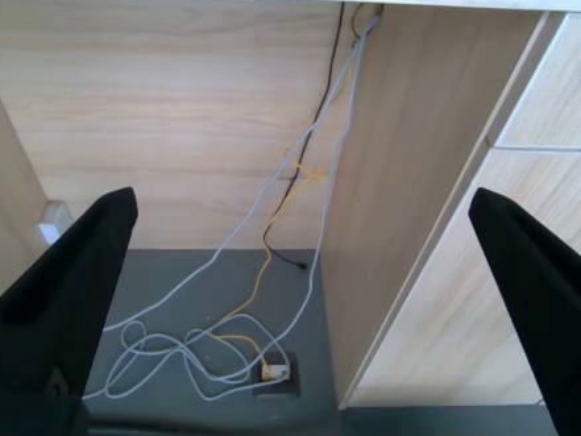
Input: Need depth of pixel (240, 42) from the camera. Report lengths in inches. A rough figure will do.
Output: About 34 inches
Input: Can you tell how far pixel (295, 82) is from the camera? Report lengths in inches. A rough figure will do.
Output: About 37 inches
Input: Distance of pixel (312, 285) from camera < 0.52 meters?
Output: No
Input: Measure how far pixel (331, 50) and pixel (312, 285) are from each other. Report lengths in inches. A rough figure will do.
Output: About 26 inches
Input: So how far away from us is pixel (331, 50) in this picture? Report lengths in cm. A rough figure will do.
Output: About 89 centimeters
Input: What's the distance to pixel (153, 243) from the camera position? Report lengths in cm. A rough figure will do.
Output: About 133 centimeters
